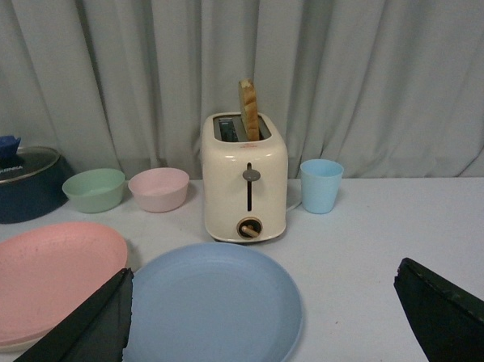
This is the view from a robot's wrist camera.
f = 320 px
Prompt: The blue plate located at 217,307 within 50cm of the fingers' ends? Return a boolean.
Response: true

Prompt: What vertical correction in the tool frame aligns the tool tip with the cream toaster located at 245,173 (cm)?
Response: down 12

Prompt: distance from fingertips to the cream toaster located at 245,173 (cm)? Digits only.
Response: 34

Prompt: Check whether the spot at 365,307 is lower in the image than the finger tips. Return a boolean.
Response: true

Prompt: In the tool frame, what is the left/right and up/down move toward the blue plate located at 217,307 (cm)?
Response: left 2, then down 26

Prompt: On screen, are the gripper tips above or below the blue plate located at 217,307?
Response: above

